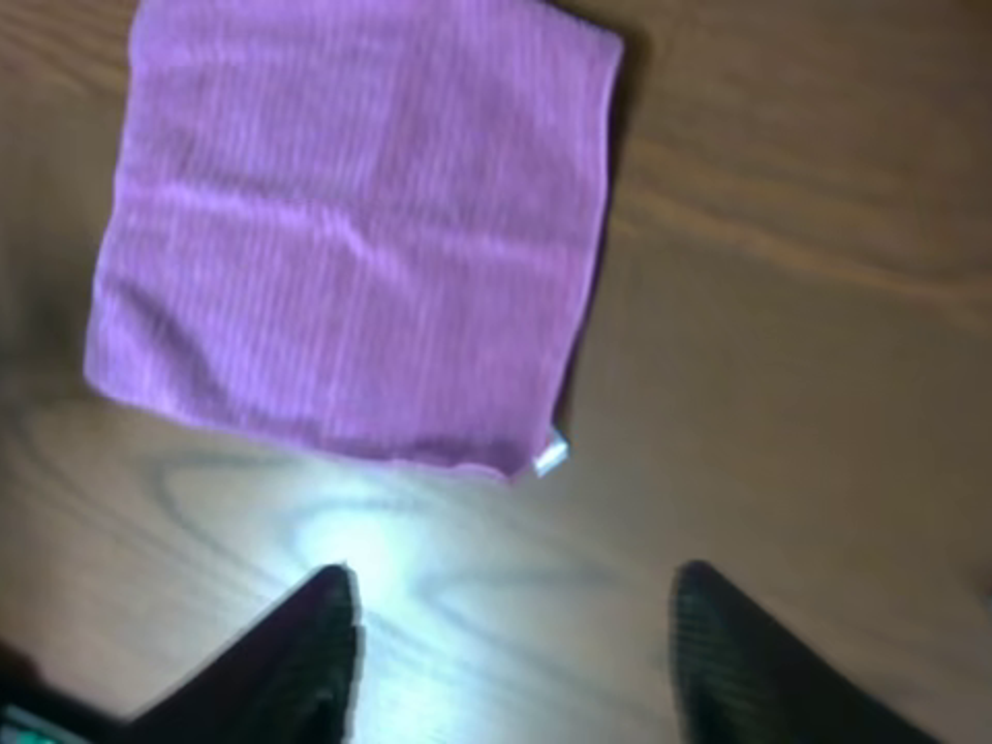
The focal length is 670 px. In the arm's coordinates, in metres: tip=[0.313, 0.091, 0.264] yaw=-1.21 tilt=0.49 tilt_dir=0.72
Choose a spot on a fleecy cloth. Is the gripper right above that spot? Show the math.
Fleecy cloth: at (344, 271)
Going straight down, the gripper lands at: (603, 448)
Offset right in the picture ~ -0.148 m
Offset up in the picture ~ 0.100 m
Picture right, in the arm's axes = (cos(yaw), sin(yaw)) = (cos(-1.21), sin(-1.21)) = (0.353, -0.936)
Picture up, in the arm's axes = (-sin(yaw), cos(yaw)) = (0.936, 0.353)
Move = offset right * picture right + offset up * picture up = -0.148 * (0.353, -0.936) + 0.100 * (0.936, 0.353) = (0.041, 0.174) m
Goal = tip + move = (0.313, 0.091) + (0.041, 0.174) = (0.354, 0.265) m
Distance to move = sqrt(0.041**2 + 0.174**2) = 0.179 m
Lined up (within 0.02 m)? 0.179 >= 0.02, so no
